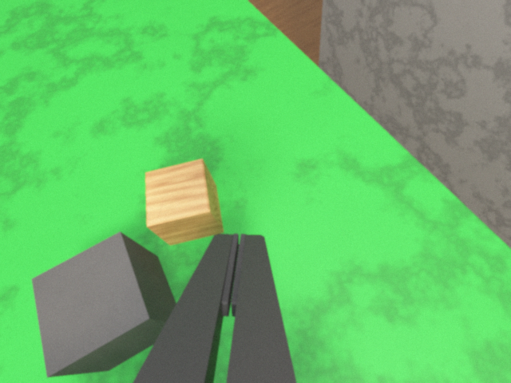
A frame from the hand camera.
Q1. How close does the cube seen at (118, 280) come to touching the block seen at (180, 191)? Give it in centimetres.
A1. roughly 0.8cm

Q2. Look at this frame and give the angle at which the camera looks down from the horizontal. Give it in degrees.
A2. roughly 62 degrees

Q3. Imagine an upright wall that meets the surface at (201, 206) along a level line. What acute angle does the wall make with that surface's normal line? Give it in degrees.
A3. roughly 0 degrees

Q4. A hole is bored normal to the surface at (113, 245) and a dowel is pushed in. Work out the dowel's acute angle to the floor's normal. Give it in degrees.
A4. roughly 0 degrees

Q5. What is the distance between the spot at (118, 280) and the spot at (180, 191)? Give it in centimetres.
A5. roughly 4.6cm

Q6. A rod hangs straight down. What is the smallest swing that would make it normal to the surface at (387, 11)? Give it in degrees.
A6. roughly 90 degrees

